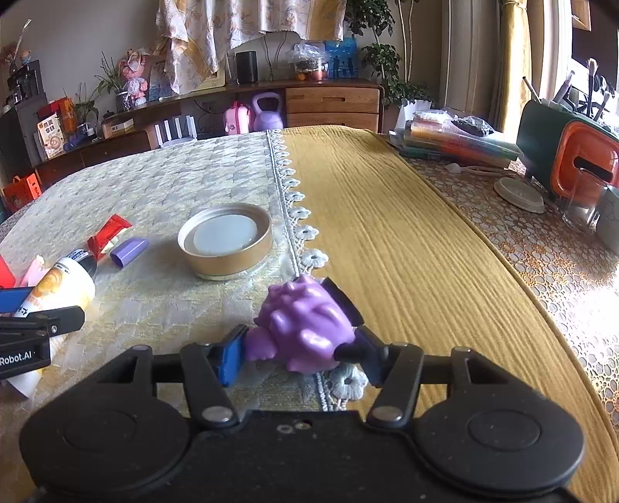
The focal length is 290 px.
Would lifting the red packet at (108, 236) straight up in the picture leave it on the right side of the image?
no
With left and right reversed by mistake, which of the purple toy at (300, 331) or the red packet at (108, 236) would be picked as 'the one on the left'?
the purple toy
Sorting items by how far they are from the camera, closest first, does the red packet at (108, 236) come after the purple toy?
yes
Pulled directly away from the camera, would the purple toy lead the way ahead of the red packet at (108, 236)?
no
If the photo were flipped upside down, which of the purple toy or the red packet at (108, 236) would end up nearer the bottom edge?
the red packet
